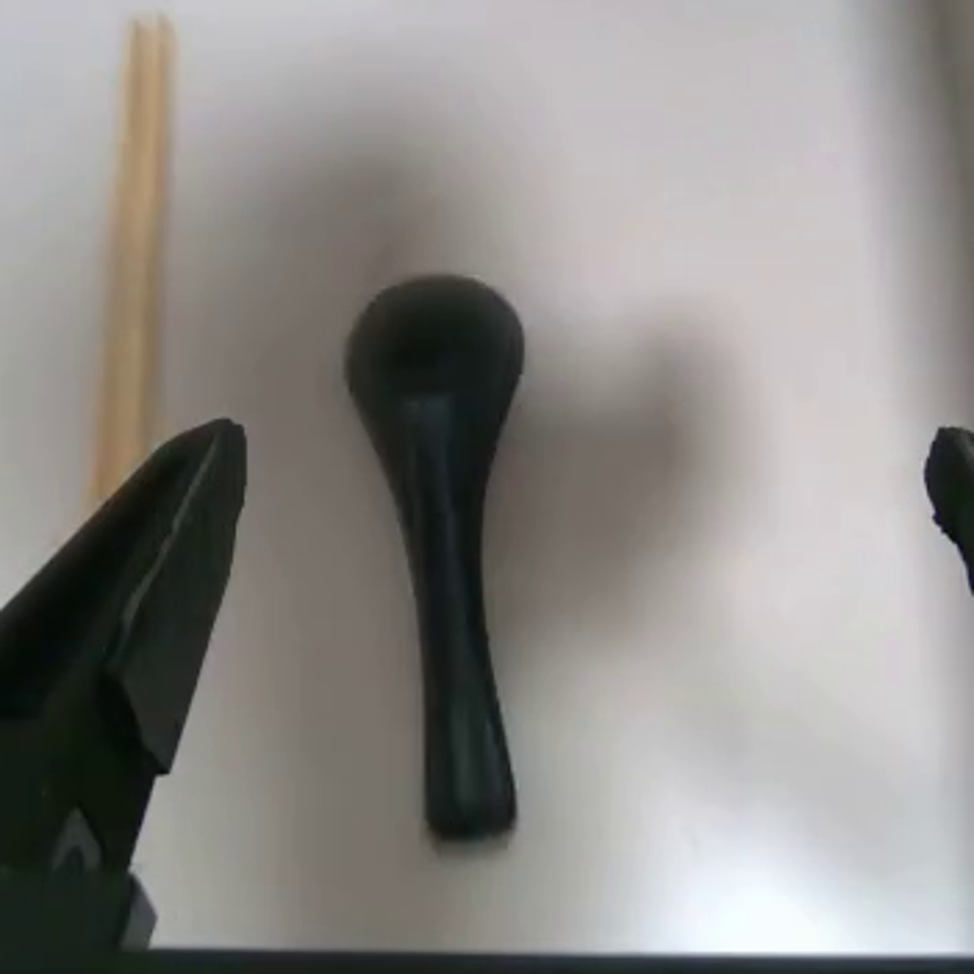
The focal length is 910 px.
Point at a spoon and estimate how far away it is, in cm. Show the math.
Position in the image: (439, 575)
Edge pixels: (434, 276), (434, 833)
Size in the image = 833 − 276 = 557 px
True size ≈ 14.9 cm
Distance = focal length × true size / size in the image = 910 × 14.9 / 557 = 24.3 cm
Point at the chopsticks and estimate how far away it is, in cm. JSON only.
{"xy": [148, 253], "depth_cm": 26.4}
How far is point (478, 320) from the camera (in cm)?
25.1
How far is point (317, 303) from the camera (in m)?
0.264
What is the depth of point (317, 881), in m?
0.231
